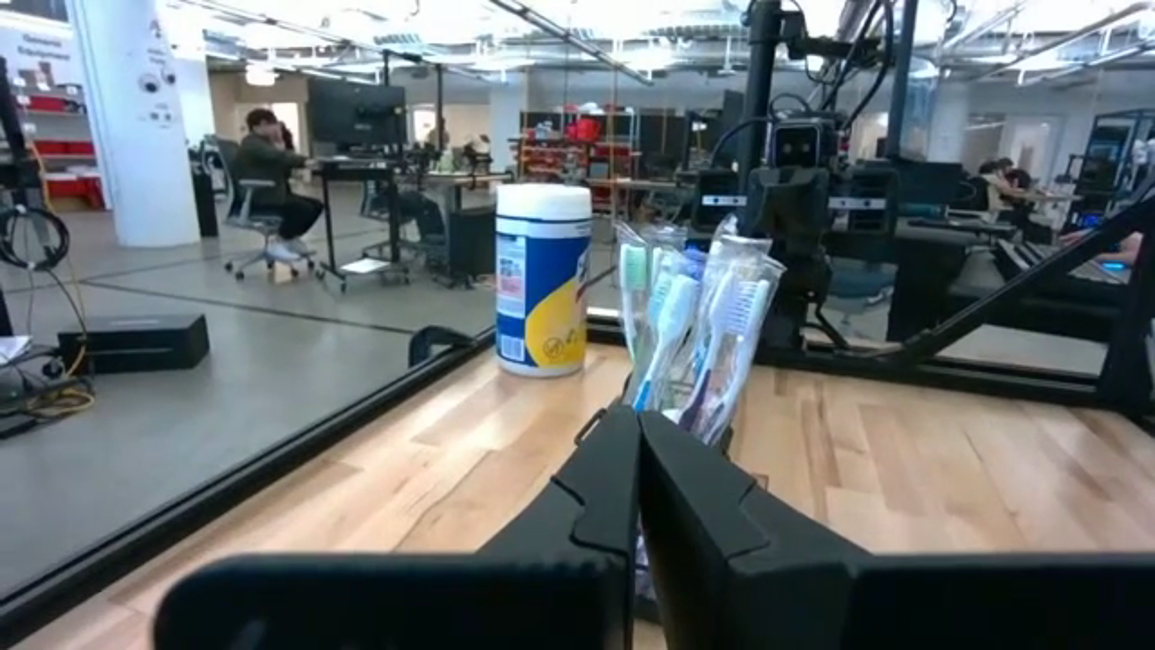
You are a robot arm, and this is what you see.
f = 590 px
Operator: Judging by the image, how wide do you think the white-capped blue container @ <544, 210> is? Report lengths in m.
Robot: I'd estimate 0.109 metres.
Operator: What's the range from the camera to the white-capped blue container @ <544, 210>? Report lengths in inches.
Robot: Looks like 26.6 inches.
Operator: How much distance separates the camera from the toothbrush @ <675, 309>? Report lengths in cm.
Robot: It's roughly 32.2 centimetres from the lens.
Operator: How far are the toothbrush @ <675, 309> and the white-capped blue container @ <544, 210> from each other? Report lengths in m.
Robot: roughly 0.388 metres
